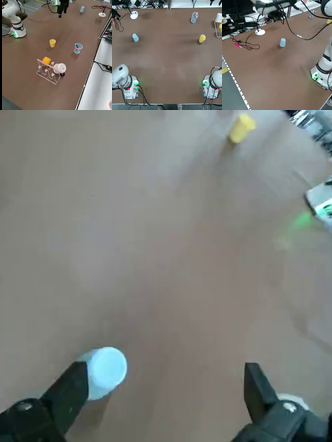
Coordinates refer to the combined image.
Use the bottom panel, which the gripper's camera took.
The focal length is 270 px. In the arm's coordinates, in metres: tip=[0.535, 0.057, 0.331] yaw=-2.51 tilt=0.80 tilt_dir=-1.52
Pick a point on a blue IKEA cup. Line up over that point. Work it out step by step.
Blue IKEA cup: pixel (100, 371)
Where the gripper would land: (74, 405)
Gap right in the picture ≈ 0.015 m
Gap up in the picture ≈ 0.039 m
Picture right, in the arm's axes = (cos(yaw), sin(yaw)) = (cos(-2.51), sin(-2.51)) = (-0.807, -0.590)
Picture up, in the arm's axes = (-sin(yaw), cos(yaw)) = (0.590, -0.807)
Move = gap right × picture right + gap up × picture up = 0.015 × (-0.807, -0.590) + 0.039 × (0.590, -0.807) = (0.011, -0.040) m
New position = tip + move = (0.535, 0.057) + (0.011, -0.040) = (0.546, 0.017) m
Length of the move = √(0.011² + (-0.040)²) = 0.041 m
Already lined up (within 0.02 m)? 0.041 ≥ 0.02, so no
